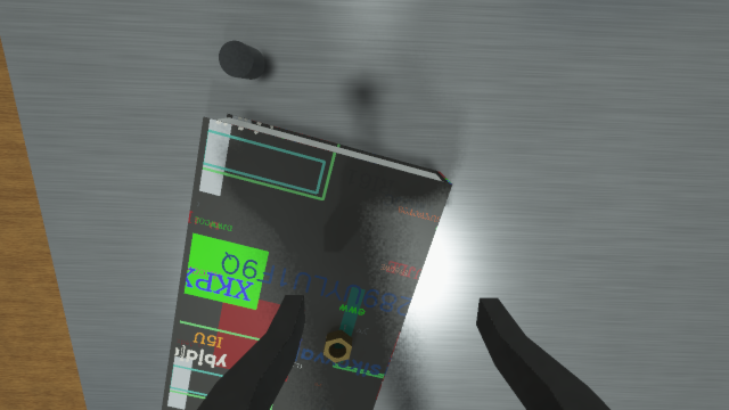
The scene depth at the book at (297, 244) is 21.0 centimetres.
Relative to the camera, the nut at (337, 352) sits at a depth of 22.8 centimetres.
The camera sees the surface at (329, 314) at a depth of 22.4 centimetres.
Measured from the camera, the surface at (340, 81) is 21.9 centimetres away.
Looking through the camera, the surface at (452, 126) is about 22.7 centimetres away.
The direct distance between the book at (297, 244) and the cap at (240, 60) works out to 10.4 centimetres.
Checking the surface at (275, 113) against the cap at (240, 60), the one with less depth is the cap at (240, 60).
